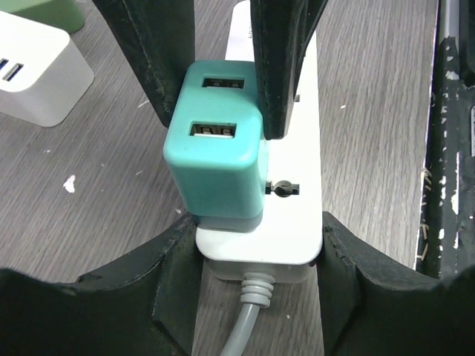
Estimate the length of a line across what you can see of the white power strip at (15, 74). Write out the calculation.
True size ≈ 5.6 cm
Edge pixels: (3, 113), (33, 21)
Size in the image = √((33 - 3)² + (113 - 21)²) = 97 px
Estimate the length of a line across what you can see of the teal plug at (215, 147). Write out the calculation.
True size ≈ 5.6 cm
Edge pixels: (213, 228), (219, 61)
Size in the image = √((219 - 213)² + (228 - 61)²) = 167 px
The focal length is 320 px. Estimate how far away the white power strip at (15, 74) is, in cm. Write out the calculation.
Distance from the camera = focal length × true size / size in the image = 320 × 5.6 / 97 = 18.5 cm
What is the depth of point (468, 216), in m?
0.177
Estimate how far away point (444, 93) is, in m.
0.213
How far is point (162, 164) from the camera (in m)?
0.183
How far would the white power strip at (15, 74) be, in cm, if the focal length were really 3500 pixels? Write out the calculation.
Distance from the camera = focal length × true size / size in the image = 3500 × 5.6 / 97 = 202.1 cm
